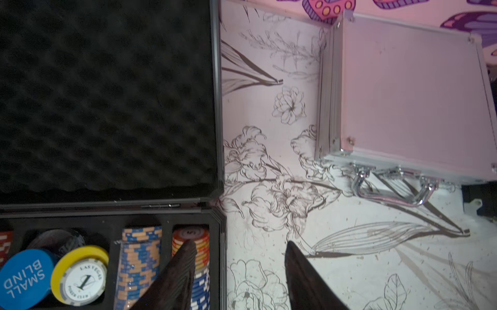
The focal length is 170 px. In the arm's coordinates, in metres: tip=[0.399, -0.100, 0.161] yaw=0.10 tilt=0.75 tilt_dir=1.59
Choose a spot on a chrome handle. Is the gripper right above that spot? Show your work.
Chrome handle: pixel (430, 183)
Where the gripper would land: (233, 222)
Error right in the image ≈ 0.272 m
Error up in the image ≈ 0.047 m
Image right, in the arm's axes = (cos(yaw), sin(yaw)) = (cos(0.10), sin(0.10)) = (0.995, 0.100)
Image up, in the arm's axes = (-sin(yaw), cos(yaw)) = (-0.100, 0.995)
Move = error right × image right + error up × image up = 0.272 × (0.995, 0.100) + 0.047 × (-0.100, 0.995) = (0.266, 0.074) m
Target = tip + move = (0.399, -0.100) + (0.266, 0.074) = (0.665, -0.026) m
Length of the move = √(0.266² + 0.074²) = 0.276 m
Lined up (within 0.02 m)? 0.276 ≥ 0.02, so no
